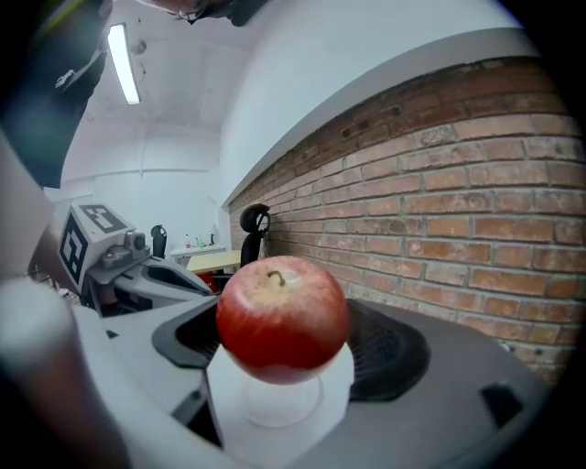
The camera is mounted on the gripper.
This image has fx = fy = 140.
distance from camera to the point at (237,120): 113 centimetres
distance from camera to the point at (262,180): 105 centimetres
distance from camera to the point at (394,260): 34 centimetres
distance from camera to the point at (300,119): 42 centimetres
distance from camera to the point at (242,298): 6 centimetres
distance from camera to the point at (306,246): 67 centimetres
